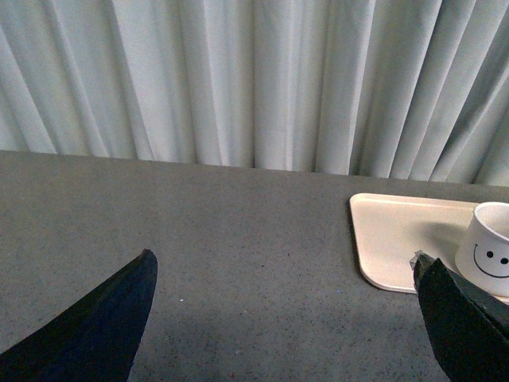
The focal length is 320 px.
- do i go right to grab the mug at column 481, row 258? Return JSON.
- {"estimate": true}
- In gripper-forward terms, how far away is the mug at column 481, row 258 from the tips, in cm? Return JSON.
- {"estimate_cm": 21.7}
